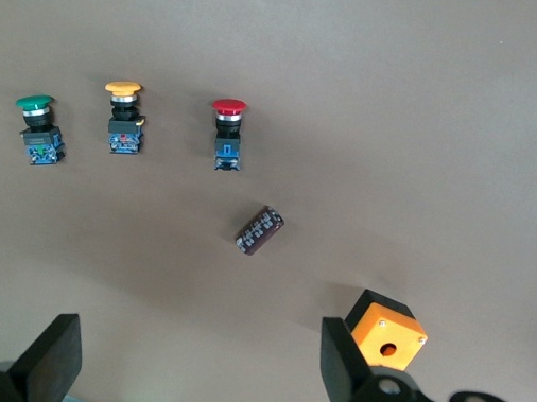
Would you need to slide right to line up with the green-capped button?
no
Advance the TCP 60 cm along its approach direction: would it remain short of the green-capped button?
no
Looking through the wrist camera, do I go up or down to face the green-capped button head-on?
up
